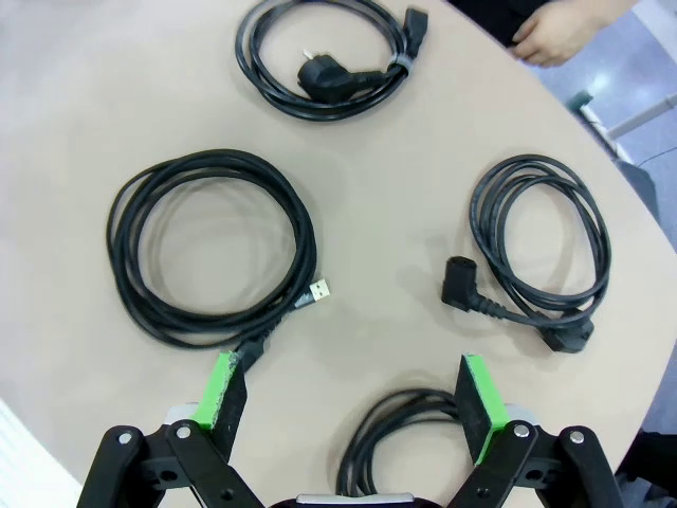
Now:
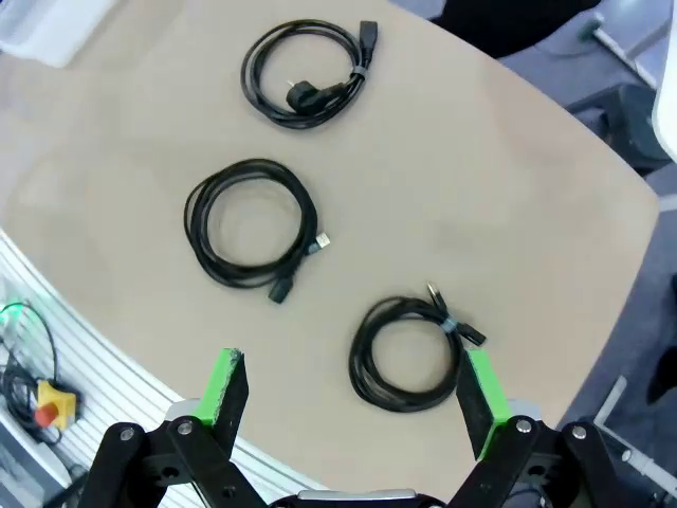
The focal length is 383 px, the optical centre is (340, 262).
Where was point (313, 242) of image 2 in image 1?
[305, 292]
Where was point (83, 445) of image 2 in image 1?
out of view
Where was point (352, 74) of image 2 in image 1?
[393, 65]
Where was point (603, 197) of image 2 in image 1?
[647, 274]
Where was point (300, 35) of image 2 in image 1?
[327, 5]
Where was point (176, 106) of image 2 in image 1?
[136, 59]
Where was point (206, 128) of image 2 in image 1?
[171, 95]
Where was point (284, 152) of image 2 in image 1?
[278, 149]
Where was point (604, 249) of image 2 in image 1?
[644, 334]
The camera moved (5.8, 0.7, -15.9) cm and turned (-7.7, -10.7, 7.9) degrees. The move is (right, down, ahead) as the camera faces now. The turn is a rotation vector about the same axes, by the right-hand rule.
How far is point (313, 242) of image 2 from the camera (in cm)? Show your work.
Match in image 1: (305, 292)
Lens distortion: small
With the camera's turn undone = (305, 292) rotated by (7.7, 10.7, -7.9) degrees = (378, 240)
Disparity in x = 378 - 313 = 65 px
Pixels from centre = 378 - 340 = 38 px
Depth = (focal length × move right - pixels from centre × move ahead) / disparity = (383 × 5.8 - 38 × (-15.9)) / 65 = (2221.4 - (-604.2)) / 65 = 2825.6 / 65 = 43.5 cm
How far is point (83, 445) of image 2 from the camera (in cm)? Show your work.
Match in image 1: out of view, so can't triangulate
Depth ≈ 61.4 cm
